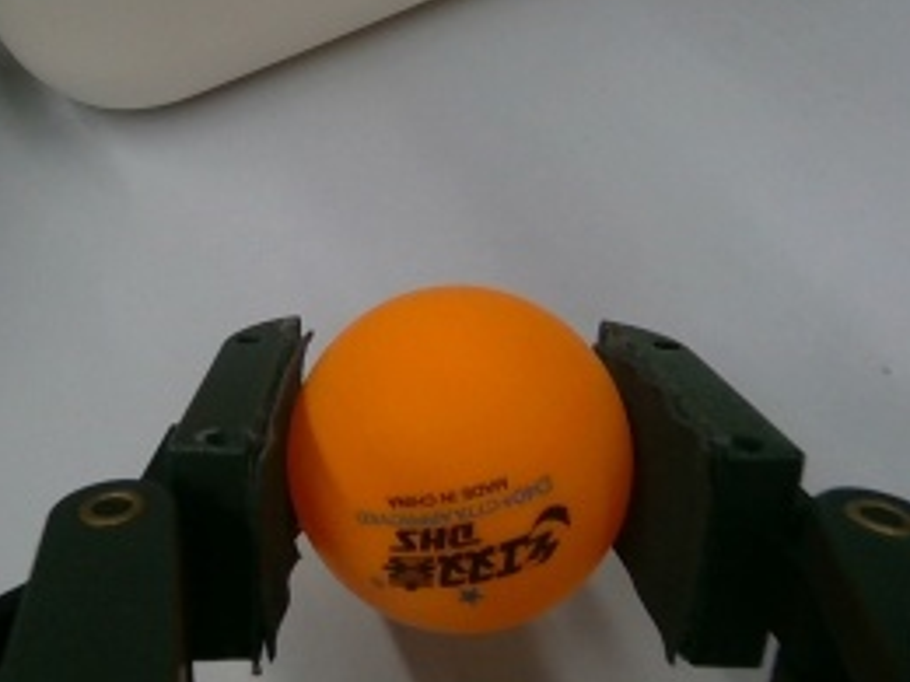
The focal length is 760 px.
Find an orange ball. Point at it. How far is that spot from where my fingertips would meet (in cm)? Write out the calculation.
Where the fingertips would meet: at (433, 365), depth ~ 11.2 cm
Orange ball: at (460, 442), depth ~ 6.5 cm
Forward = object depth - fingertip depth = 6.5 - 11.2 = -4.7 cm
Right of the fingertips ~ -0.1 cm
Down from the fingertips ~ 0.4 cm
Total distance = sqrt(forward**2 + right**2 + down**2) = sqrt((-4.7)**2 + (-0.1)**2 + 0.4**2) = 4.7 cm
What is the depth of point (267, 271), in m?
0.158
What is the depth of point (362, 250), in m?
0.159
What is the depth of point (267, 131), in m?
0.181
